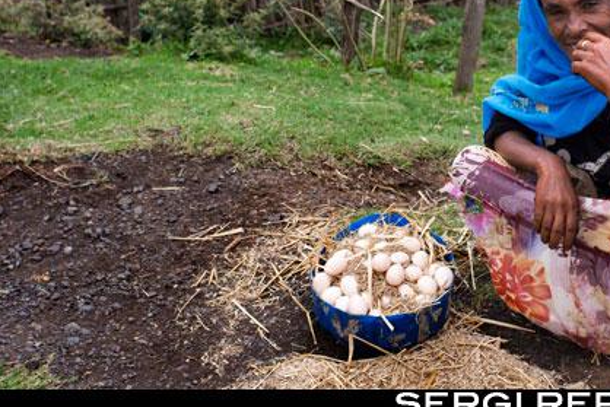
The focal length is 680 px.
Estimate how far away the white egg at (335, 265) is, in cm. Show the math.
Edge pixels: (345, 251), (325, 273)
Physical size ≈ 12.3 cm
Size in the image = √((345 - 325)² + (273 - 251)²) = 30 px
Depth = focal length · physical size / size in the image = 680 · 12.3 / 30 = 278.8 cm
